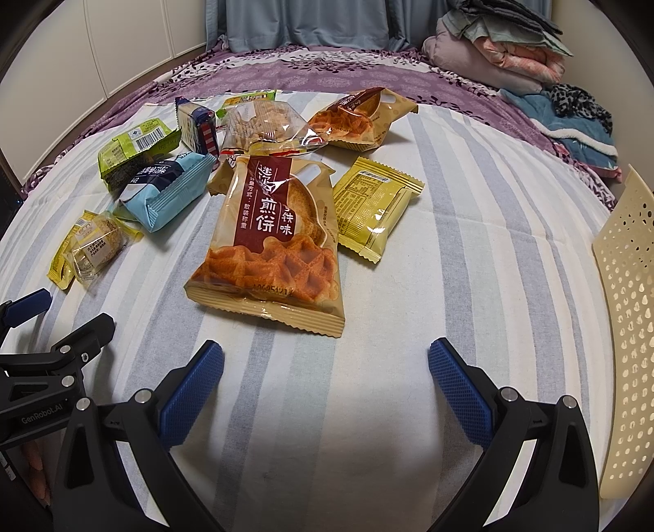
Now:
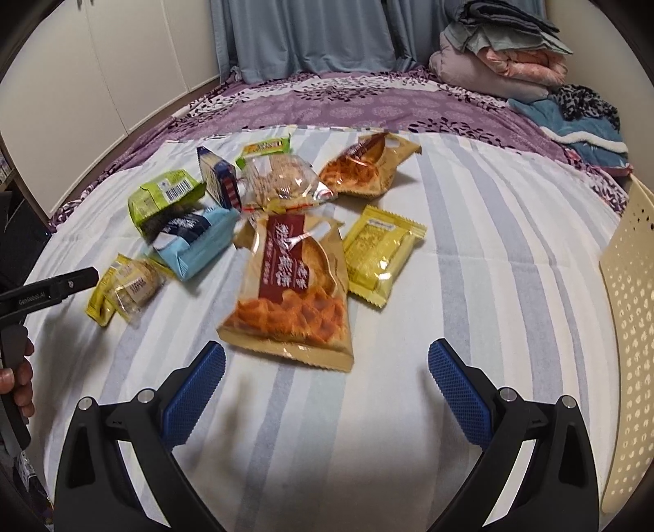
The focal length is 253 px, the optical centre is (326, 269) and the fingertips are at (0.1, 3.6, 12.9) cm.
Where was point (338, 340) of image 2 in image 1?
[327, 298]
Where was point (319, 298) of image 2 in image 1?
[306, 248]
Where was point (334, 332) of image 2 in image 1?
[323, 288]
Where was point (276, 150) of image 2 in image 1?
[260, 100]
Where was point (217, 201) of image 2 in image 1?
[192, 150]
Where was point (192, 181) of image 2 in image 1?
[166, 130]
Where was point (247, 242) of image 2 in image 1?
[223, 186]
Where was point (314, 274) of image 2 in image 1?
[301, 220]
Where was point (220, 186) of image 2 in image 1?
[197, 132]
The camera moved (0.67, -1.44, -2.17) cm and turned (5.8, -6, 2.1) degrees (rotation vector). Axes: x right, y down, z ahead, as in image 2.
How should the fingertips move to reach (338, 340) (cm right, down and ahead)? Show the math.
Same point in image 1: (327, 298)
Lens distortion: small
Corrected for the turn = (327, 298) rotated by (-5.8, 6, -2.1) degrees = (355, 324)
Shift in x = 355 − 338 = 17 px
Pixels from centre = 355 − 326 = 29 px
Depth = (focal length × move right − pixels from centre × move ahead) ÷ shift = (253 × 0.67 − 29 × (-2.17)) ÷ 17 = (169.51 − (-62.93)) ÷ 17 = 232.44 ÷ 17 = 13.7 cm
Right of the camera = (x − centre x) × depth ÷ focal length = (338 − 326) × 13.7 ÷ 253 = 0.6 cm
Down from the camera = (y − centre y) × depth ÷ focal length = (340 − 269) × 13.7 ÷ 253 = 3.8 cm
Offset = (right, down, depth) − fingertips = (0.6, 3.8, 13.7) − (0.1, 3.6, 12.9) = (0.5, 0.2, 0.8) cm
Between the fingers? maybe
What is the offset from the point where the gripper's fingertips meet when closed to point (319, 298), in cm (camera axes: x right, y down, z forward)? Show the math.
Same point in image 1: (306, 248)
Lens distortion: small
Corrected for the turn = (306, 248) rotated by (-5.8, 6, -2.1) degrees = (332, 274)
Shift in y = 274 − 298 = -24 px
Pixels from centre = 274 − 269 = 5 px
Depth = (focal length × move down − pixels from centre × move ahead) ÷ shift = (253 × (-1.44) − 5 × (-2.17)) ÷ (-24) = (-364.32 − (-10.85)) ÷ (-24) = -353.47 ÷ (-24) = 14.7 cm
Right of the camera = (x − centre x) × depth ÷ focal length = (319 − 326) × 14.7 ÷ 253 = -0.4 cm
Down from the camera = (y − centre y) × depth ÷ focal length = (298 − 269) × 14.7 ÷ 253 = 1.7 cm
Offset = (right, down, depth) − fingertips = (-0.4, 1.7, 14.7) − (0.1, 3.6, 12.9) = (-0.5, -1.9, 1.8) cm
Between the fingers? no
